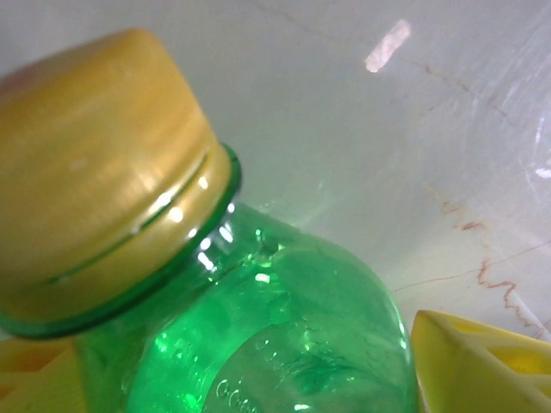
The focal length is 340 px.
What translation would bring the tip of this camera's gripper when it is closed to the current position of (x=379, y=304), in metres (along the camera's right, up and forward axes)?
(0.029, 0.005, 0.004)

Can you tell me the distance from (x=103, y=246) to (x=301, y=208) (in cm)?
4.4

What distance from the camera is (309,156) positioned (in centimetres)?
7.5

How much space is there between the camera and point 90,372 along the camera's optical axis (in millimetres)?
68

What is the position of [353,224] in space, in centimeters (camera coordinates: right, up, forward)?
(2.1, -0.5, 8.8)

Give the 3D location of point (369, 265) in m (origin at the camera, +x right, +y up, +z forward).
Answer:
(0.028, -0.017, 0.100)

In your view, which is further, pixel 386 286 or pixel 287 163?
pixel 386 286

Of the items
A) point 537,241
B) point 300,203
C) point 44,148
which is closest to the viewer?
point 44,148

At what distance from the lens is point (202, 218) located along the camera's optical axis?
73 mm

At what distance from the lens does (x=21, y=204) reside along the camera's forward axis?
60mm

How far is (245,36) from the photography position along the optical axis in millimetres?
58

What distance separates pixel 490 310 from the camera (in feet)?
0.404

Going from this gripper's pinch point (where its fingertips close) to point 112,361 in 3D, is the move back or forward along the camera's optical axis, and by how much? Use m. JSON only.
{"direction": "back", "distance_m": 0.017}

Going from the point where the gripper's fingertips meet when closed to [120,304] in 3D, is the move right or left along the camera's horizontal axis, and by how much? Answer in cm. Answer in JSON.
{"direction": "left", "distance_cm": 3.4}

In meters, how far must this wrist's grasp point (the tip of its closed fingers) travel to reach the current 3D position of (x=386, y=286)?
0.037

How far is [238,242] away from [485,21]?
6.6 cm

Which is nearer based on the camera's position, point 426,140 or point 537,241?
point 426,140

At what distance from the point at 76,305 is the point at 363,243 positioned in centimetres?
7.1

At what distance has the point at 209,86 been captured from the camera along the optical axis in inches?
2.47

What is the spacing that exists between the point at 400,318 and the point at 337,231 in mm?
44

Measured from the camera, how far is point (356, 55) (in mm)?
62

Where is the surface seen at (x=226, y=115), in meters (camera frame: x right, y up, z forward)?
(-0.009, 0.018, 0.066)

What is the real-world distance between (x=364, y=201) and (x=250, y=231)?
29 mm

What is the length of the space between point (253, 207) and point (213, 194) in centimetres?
1.2

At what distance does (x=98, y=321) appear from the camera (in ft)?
0.237

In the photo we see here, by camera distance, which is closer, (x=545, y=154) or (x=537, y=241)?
(x=545, y=154)

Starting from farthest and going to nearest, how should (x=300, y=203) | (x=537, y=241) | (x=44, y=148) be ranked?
(x=537, y=241) > (x=300, y=203) > (x=44, y=148)
